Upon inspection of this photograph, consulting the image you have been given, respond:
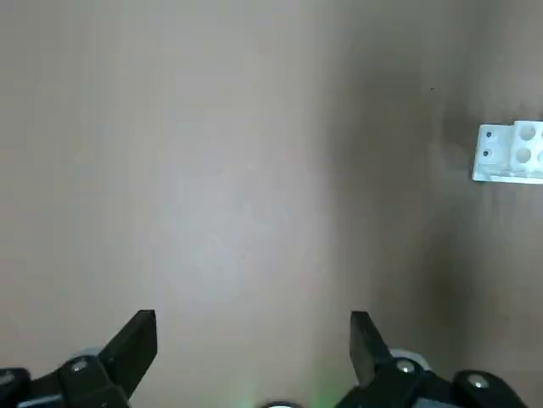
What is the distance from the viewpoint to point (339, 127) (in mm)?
591

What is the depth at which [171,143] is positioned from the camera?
60.6cm

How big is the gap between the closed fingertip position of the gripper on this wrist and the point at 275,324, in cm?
54.2

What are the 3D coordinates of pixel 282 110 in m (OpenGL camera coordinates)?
(0.018, 0.176, -0.589)

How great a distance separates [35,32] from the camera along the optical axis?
1.893 feet

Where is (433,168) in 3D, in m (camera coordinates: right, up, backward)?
(0.293, 0.073, -0.599)

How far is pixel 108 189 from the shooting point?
2.050ft

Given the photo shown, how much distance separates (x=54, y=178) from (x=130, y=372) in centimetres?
63.4

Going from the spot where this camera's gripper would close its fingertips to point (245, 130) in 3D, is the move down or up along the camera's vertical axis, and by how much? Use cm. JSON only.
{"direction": "up", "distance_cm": 19.2}

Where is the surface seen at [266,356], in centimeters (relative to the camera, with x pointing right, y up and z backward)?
(-1.3, -30.6, -68.0)

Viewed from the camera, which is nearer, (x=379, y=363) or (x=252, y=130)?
(x=379, y=363)

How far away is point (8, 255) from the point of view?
0.656 metres

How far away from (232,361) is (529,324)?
604mm

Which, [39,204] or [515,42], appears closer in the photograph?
[515,42]

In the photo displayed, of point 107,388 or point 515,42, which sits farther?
point 515,42

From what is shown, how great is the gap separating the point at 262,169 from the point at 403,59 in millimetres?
311

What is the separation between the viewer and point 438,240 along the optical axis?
2.046ft

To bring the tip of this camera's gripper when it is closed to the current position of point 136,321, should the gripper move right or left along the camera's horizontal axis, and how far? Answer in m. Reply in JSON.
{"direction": "left", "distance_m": 0.045}

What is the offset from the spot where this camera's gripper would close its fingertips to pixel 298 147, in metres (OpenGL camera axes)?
(0.054, 0.162, -0.444)

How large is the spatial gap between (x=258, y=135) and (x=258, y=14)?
0.671 feet

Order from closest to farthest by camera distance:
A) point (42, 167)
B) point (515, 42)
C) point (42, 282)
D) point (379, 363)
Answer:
point (379, 363), point (515, 42), point (42, 167), point (42, 282)

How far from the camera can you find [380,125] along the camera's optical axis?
0.588 meters

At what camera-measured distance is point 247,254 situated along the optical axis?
0.641 m

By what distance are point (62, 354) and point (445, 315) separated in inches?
31.47

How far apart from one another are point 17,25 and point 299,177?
565mm

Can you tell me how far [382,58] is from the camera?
22.32 inches

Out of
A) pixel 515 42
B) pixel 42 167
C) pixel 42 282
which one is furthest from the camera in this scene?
pixel 42 282
